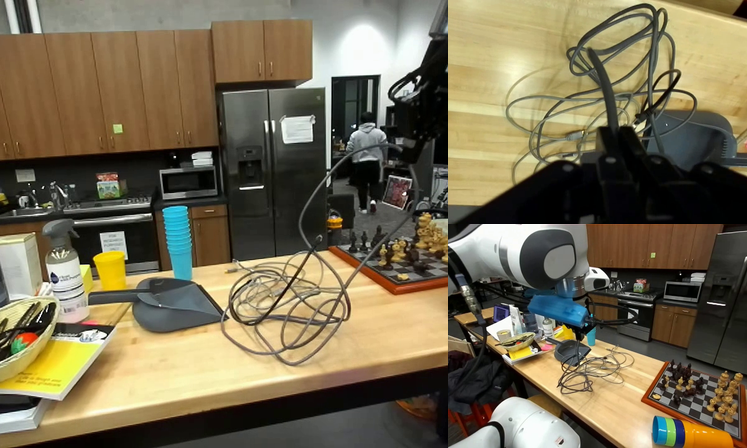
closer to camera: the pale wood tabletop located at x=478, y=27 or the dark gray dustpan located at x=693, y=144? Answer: the pale wood tabletop
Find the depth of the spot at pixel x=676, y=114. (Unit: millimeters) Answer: 690 millimeters
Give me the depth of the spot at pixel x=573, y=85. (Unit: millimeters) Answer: 582 millimeters
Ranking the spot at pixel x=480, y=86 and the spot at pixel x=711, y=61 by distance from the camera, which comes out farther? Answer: the spot at pixel x=711, y=61
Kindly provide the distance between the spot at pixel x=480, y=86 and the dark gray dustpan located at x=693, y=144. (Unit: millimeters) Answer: 524 millimeters
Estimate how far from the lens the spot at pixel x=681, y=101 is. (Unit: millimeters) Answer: 679 millimeters
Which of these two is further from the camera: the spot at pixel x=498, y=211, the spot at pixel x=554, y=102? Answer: the spot at pixel x=554, y=102
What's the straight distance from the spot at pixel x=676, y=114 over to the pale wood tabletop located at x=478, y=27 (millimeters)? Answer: 454 millimeters
